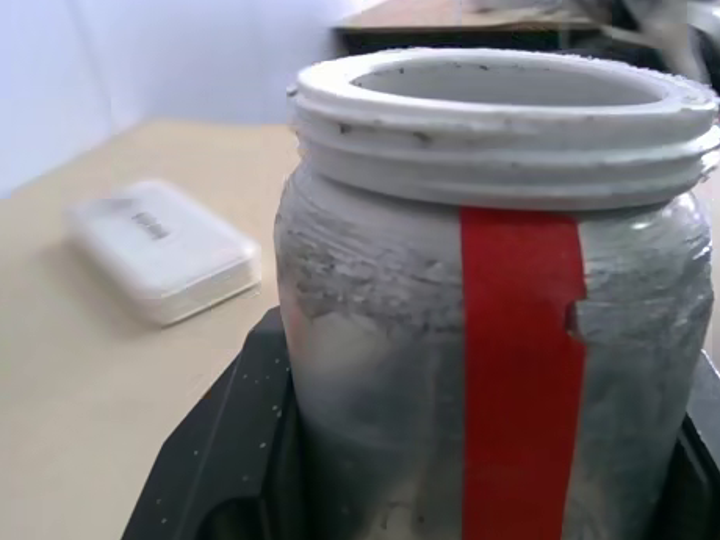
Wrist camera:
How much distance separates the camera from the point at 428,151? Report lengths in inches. 2.1 in
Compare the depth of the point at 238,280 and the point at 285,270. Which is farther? The point at 238,280
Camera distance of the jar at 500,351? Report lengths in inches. 2.1 in
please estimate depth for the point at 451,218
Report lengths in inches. 2.1 in
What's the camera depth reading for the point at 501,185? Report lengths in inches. 2.1 in
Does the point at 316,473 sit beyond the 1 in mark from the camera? Yes
